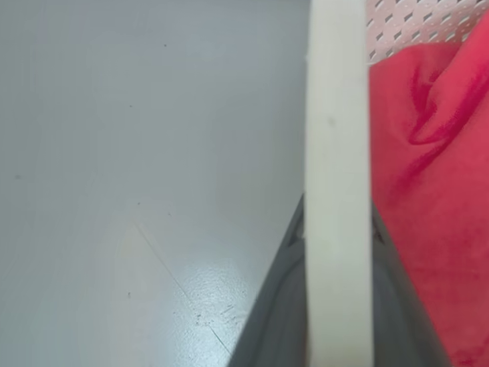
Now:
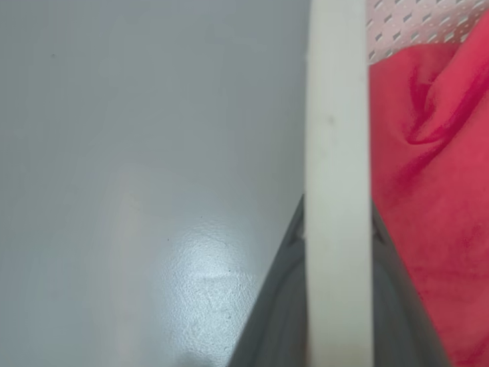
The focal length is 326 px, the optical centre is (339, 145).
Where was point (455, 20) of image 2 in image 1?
[456, 19]
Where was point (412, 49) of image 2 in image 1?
[413, 49]
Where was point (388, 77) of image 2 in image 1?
[389, 78]
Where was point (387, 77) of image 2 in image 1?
[387, 78]
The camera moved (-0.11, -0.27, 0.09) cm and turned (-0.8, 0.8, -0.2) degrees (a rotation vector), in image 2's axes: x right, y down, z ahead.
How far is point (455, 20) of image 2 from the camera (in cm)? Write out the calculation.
In image 1: (456, 19)
Lens distortion: small
Corrected for the turn = (456, 19) rotated by (0.8, -0.8, 0.2) degrees = (452, 15)
Disparity in y = 15 − 20 = -5 px, too small to triangulate
Estimated depth ≈ 17.3 cm
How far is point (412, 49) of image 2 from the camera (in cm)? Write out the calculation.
In image 1: (413, 49)
Lens distortion: small
Corrected for the turn = (413, 49) rotated by (0.8, -0.8, 0.2) degrees = (409, 45)
Disparity in y = 45 − 49 = -4 px, too small to triangulate
Estimated depth ≈ 17.3 cm
